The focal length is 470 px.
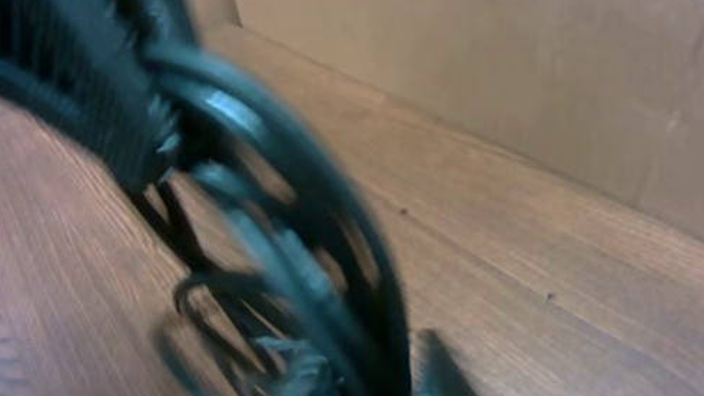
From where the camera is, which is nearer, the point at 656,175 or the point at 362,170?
the point at 656,175

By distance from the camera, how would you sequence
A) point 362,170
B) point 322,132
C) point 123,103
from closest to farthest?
point 123,103 → point 362,170 → point 322,132

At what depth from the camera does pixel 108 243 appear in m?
0.561

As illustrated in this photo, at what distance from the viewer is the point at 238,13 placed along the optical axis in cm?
98.2

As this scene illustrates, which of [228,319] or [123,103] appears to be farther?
[228,319]

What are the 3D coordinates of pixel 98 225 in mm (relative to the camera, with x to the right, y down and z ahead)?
(-307, 32, 589)

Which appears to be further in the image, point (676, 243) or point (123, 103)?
point (676, 243)

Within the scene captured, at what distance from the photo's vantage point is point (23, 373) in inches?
17.84

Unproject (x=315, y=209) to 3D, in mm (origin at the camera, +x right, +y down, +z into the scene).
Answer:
(-6, 2, 76)

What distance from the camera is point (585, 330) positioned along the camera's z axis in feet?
1.293

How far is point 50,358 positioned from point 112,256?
0.395 feet

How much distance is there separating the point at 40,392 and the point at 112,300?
3.77 inches

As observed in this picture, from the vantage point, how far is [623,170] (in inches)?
18.50

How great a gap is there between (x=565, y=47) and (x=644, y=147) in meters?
0.127

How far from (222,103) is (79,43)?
22 mm

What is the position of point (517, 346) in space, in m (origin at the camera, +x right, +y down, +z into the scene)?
(0.143, 0.128, 0.394)

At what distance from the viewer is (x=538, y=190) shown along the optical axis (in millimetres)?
520

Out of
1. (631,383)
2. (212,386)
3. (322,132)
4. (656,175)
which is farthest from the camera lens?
(322,132)

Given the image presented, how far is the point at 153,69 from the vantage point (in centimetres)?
7.3

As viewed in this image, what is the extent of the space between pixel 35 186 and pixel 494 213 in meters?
0.611

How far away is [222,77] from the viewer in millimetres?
74

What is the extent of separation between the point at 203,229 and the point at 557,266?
1.284 feet

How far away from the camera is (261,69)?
0.832m
